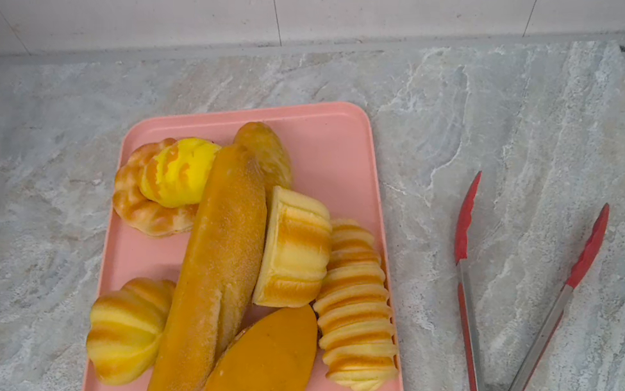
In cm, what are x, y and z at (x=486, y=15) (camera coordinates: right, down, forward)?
(21.4, -19.7, 56.4)

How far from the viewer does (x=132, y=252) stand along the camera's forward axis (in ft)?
1.410

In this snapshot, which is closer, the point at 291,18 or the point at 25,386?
the point at 25,386

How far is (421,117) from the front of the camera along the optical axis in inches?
19.52

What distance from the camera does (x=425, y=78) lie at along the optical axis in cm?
52.7

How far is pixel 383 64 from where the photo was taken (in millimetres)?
544

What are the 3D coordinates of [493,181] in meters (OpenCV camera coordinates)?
(0.187, -0.010, 0.443)

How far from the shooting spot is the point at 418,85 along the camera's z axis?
52.1 cm

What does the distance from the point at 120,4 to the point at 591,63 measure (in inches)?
21.89

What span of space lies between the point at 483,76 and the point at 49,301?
50.7 cm

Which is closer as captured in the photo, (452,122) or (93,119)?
(452,122)

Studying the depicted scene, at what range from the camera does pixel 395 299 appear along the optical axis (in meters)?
0.383

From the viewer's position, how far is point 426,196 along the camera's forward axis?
44.0cm

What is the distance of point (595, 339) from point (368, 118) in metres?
0.306

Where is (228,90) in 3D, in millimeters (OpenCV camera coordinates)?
(-96, -107, 544)

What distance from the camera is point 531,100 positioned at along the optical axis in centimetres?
49.6

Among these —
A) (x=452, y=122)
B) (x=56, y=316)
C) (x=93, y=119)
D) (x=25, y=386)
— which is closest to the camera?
(x=25, y=386)

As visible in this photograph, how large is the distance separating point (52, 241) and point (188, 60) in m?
0.256

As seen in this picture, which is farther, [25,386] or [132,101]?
[132,101]

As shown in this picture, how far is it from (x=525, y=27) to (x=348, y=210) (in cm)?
33.9

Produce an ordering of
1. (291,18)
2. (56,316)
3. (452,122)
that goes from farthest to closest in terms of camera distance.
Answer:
(291,18)
(452,122)
(56,316)

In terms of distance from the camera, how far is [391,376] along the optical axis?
317mm

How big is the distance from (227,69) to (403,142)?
0.761ft
